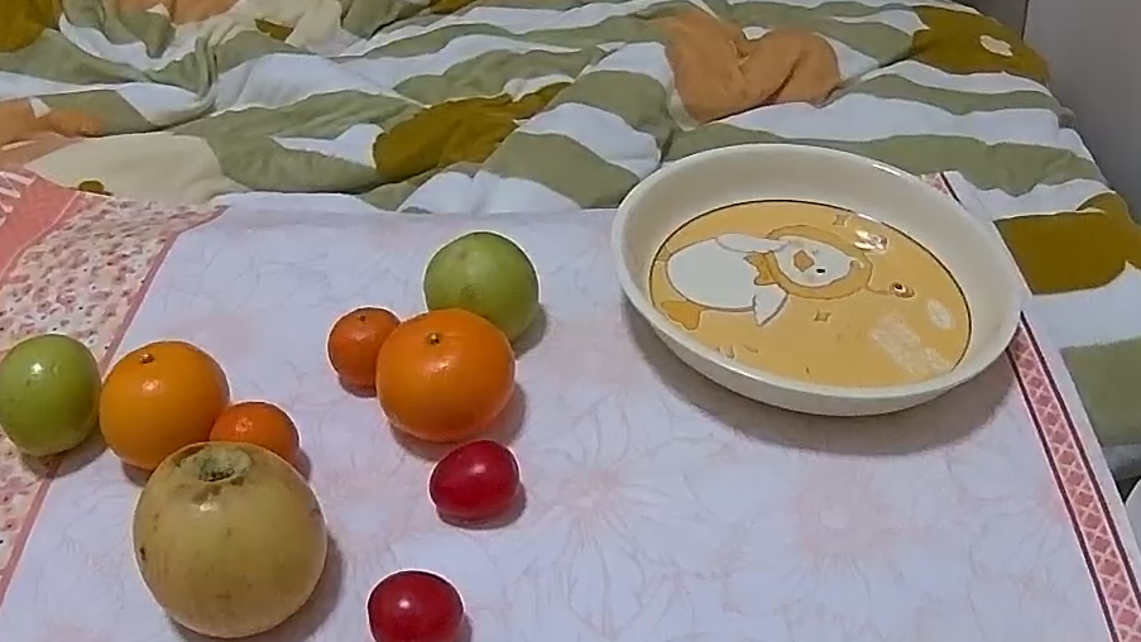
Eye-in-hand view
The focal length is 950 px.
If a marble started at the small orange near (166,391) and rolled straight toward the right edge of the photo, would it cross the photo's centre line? Yes
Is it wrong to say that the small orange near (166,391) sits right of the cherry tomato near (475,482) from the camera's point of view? Yes
